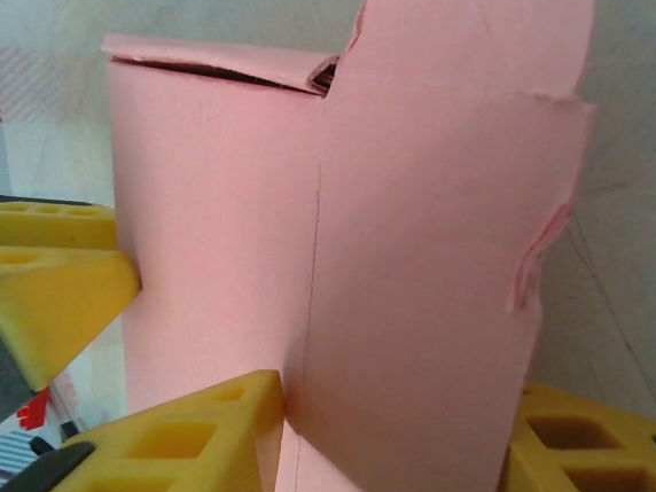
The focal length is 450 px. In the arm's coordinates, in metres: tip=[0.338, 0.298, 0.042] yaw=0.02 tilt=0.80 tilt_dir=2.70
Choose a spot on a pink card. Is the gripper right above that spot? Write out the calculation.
Pink card: at (345, 233)
Going straight down, the gripper lands at: (368, 393)
Offset right in the image ≈ 0.007 m (as if seen from straight overhead; perspective puts the point's pixel left of the landing spot)
Offset up in the image ≈ 0.036 m
Image right, in the arm's axes = (cos(yaw), sin(yaw)) = (cos(0.02), sin(0.02)) = (1.000, 0.020)
Image up, in the arm's axes = (-sin(yaw), cos(yaw)) = (-0.020, 1.000)
Move = offset right × image right + offset up × image up = 0.007 × (1.000, 0.020) + 0.036 × (-0.020, 1.000) = (0.006, 0.036) m
Target = tip + move = (0.338, 0.298) + (0.006, 0.036) = (0.344, 0.334) m
Distance to move = √(0.006² + 0.036²) = 0.036 m
Lined up (within 0.02 m)? 0.036 ≥ 0.02, so no
